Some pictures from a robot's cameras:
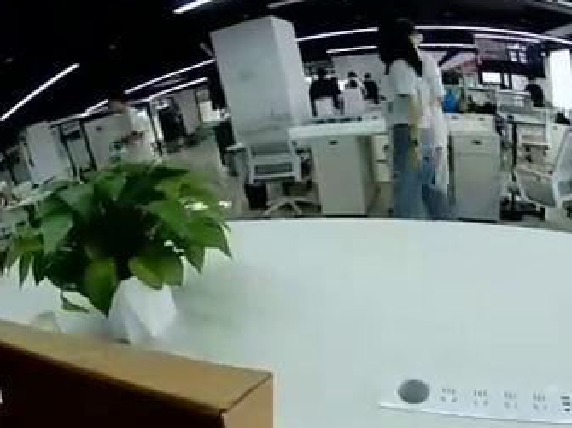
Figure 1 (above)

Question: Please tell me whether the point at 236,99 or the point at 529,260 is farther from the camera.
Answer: I think the point at 236,99.

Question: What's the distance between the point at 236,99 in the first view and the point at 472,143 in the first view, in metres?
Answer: Straight line: 3.80 metres.

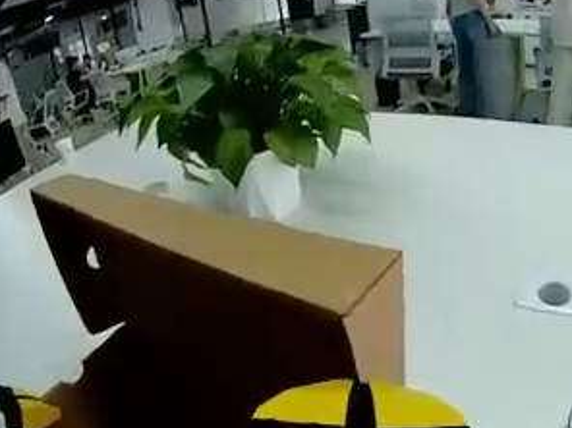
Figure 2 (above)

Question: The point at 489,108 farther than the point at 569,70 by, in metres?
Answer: Looks like 0.84 metres.

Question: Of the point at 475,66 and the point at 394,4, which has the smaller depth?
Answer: It's the point at 475,66.

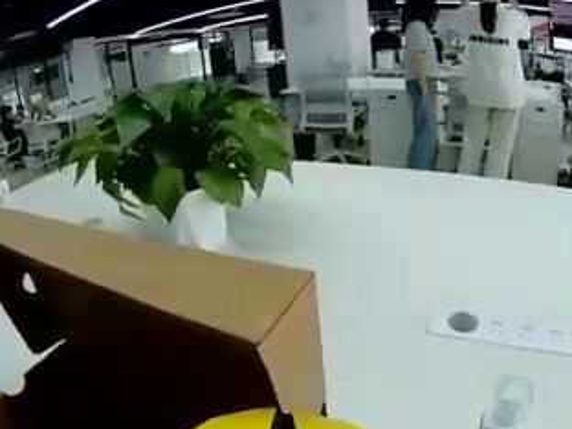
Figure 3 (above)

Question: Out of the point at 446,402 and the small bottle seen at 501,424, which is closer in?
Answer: That's the small bottle seen at 501,424.

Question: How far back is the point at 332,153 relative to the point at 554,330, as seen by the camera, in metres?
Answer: 3.22 metres more distance.

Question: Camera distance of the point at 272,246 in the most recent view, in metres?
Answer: Roughly 0.68 metres from the viewpoint.

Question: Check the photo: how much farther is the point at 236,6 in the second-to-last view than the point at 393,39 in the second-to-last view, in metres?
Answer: 2.66 metres behind.

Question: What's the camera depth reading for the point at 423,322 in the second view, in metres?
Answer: It's 0.41 metres away.

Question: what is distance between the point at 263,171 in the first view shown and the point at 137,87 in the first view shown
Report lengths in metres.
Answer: Approximately 3.89 metres.

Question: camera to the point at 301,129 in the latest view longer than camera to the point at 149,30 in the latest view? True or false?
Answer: false

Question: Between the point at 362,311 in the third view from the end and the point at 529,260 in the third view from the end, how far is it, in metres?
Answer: Just about 0.41 metres.

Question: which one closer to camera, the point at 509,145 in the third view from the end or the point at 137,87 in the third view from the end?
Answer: The point at 509,145 in the third view from the end is closer to the camera.

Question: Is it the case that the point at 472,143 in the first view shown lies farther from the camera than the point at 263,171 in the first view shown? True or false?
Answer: false

